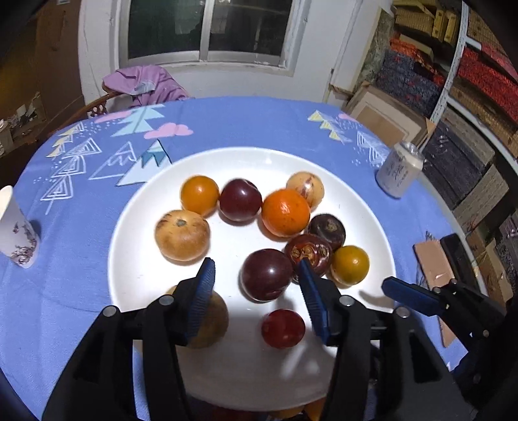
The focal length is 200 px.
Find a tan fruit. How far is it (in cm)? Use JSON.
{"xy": [210, 320], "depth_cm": 10.4}
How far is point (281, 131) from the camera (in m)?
0.352
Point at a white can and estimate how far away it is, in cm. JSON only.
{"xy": [399, 170], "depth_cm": 25.3}
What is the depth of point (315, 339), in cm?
13.3
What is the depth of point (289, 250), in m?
0.162
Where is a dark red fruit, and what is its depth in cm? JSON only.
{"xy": [265, 274], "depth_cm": 12.9}
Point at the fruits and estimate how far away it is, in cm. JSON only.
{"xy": [285, 212], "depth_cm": 17.0}
